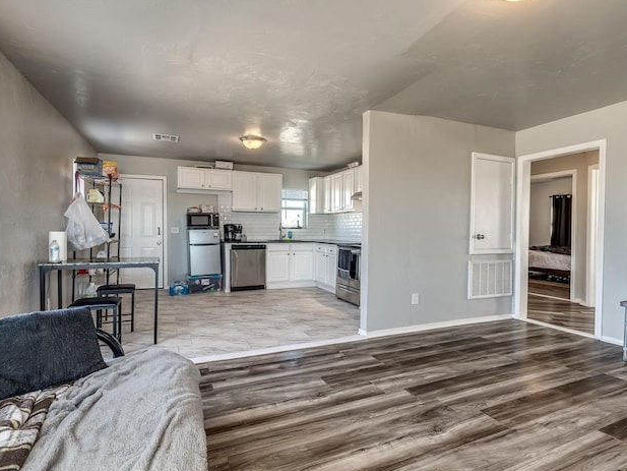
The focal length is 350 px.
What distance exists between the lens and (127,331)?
380cm

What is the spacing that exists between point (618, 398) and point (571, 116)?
2981 mm

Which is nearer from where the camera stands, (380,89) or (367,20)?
(367,20)

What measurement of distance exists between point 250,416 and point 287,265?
462 cm

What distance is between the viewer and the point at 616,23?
2150mm

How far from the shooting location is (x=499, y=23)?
7.01 ft

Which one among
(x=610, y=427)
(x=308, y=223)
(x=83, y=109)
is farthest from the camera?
(x=308, y=223)

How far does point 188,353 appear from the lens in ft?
10.3

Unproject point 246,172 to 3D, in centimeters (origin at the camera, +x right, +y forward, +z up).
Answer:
(-129, 672, 121)

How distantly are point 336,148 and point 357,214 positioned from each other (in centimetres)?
165

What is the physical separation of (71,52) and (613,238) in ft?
16.6

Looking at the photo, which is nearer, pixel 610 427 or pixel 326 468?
pixel 326 468

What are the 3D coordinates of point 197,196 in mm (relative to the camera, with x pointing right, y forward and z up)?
(-2210, 6680, 736)

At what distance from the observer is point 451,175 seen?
423 centimetres

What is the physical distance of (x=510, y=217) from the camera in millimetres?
4579

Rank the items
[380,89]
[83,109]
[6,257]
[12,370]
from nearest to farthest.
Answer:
1. [12,370]
2. [6,257]
3. [380,89]
4. [83,109]

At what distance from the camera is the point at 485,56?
2542 millimetres

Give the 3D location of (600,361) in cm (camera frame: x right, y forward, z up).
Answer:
(250, 306, -110)

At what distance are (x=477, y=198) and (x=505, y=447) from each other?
10.3 ft

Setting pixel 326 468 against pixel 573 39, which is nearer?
pixel 326 468

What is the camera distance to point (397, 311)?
12.9ft

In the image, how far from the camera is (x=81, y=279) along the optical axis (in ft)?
15.0

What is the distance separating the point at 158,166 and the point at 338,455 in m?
5.97
